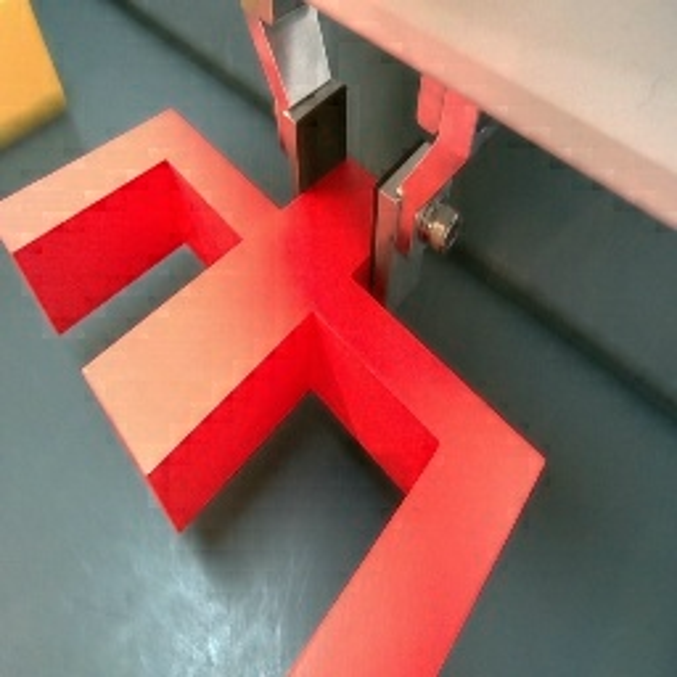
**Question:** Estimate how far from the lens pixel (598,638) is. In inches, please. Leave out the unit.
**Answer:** 5.2

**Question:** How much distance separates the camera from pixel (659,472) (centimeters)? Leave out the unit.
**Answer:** 15.9

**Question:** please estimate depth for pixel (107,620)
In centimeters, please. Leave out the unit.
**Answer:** 12.8

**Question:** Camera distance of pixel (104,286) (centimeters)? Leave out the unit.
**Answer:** 15.8

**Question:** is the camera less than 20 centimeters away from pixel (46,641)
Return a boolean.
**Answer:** true

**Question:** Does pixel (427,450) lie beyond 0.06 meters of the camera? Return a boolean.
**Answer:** true

